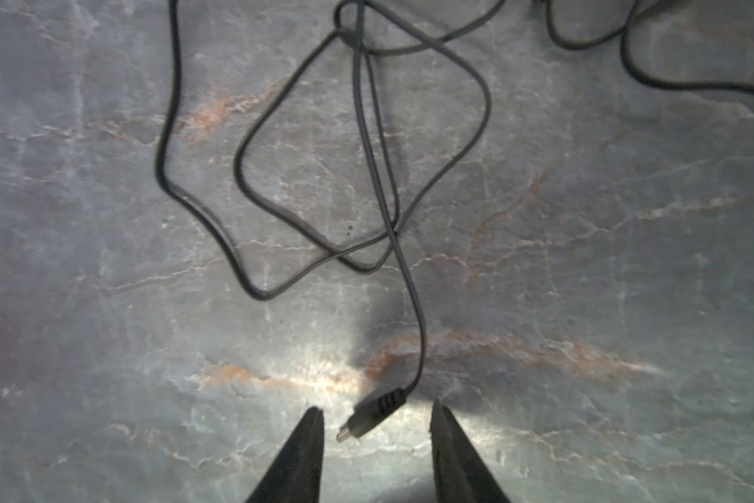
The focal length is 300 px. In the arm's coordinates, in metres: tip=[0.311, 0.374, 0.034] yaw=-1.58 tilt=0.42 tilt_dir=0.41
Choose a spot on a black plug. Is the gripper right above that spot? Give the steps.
Black plug: pixel (371, 415)
Where the gripper would land: (384, 386)
Gap right in the picture ≈ -0.005 m
Gap up in the picture ≈ -0.011 m
Picture right, in the arm's axes = (cos(yaw), sin(yaw)) = (cos(-1.58), sin(-1.58)) = (-0.009, -1.000)
Picture up, in the arm's axes = (-sin(yaw), cos(yaw)) = (1.000, -0.009)
Move = gap right × picture right + gap up × picture up = -0.005 × (-0.009, -1.000) + (-0.011) × (1.000, -0.009) = (-0.011, 0.005) m
Goal = tip + move = (0.311, 0.374) + (-0.011, 0.005) = (0.300, 0.379) m
Distance to move = √((-0.011)² + 0.005²) = 0.012 m
Lined up (within 0.02 m)? 0.012 < 0.02, so yes
